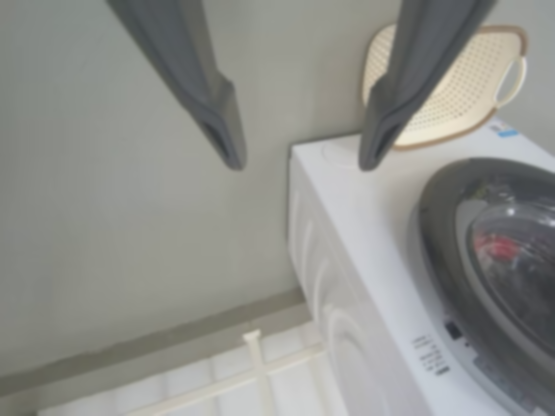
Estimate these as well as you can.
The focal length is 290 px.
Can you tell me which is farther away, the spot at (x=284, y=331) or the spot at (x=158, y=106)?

spot at (x=284, y=331)

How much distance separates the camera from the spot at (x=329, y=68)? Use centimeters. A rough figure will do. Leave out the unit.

52

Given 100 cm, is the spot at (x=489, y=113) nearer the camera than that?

Yes

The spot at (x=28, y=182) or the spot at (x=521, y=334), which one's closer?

spot at (x=521, y=334)

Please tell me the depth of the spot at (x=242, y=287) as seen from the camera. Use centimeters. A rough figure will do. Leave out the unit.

103

